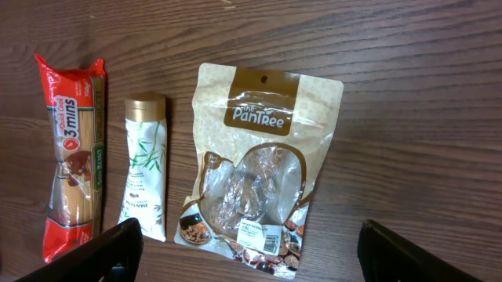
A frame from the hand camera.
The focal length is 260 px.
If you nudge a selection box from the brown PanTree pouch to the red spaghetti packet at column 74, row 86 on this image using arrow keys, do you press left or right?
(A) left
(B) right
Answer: A
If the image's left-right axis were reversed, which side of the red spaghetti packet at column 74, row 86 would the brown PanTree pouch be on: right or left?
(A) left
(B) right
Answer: A
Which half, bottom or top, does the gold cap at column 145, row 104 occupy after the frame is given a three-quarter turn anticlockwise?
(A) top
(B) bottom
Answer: A
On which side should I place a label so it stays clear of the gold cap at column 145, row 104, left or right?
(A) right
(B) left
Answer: A
